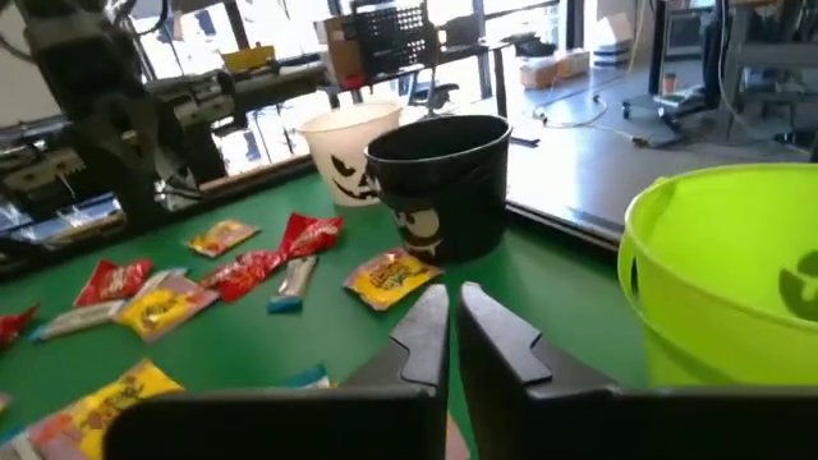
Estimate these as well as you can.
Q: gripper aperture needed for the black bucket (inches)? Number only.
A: 4.6
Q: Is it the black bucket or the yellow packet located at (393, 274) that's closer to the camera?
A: black bucket
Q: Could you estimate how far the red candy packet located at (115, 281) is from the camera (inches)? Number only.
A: 19.5
